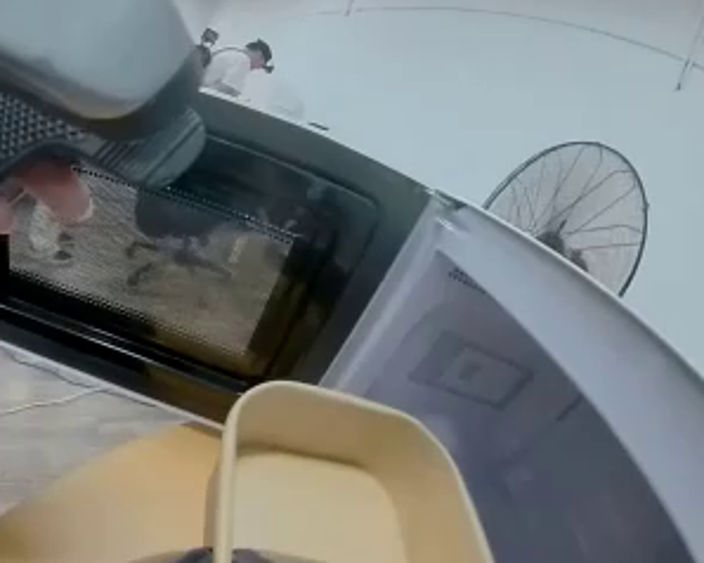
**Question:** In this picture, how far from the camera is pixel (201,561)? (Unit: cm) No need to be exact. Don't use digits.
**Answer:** Seven centimetres

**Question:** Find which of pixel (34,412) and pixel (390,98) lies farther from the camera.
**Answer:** Pixel (390,98)

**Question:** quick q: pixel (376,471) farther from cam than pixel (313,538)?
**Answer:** Yes

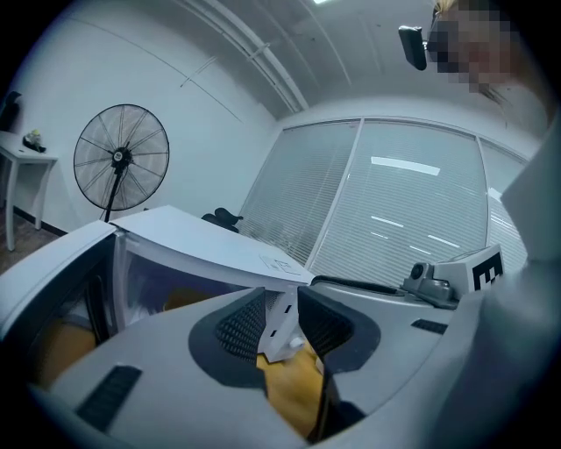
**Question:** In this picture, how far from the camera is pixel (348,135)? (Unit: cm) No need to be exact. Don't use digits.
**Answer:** One hundred three centimetres

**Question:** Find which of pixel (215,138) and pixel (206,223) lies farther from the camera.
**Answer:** Pixel (215,138)

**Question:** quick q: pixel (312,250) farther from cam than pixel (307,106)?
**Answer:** No

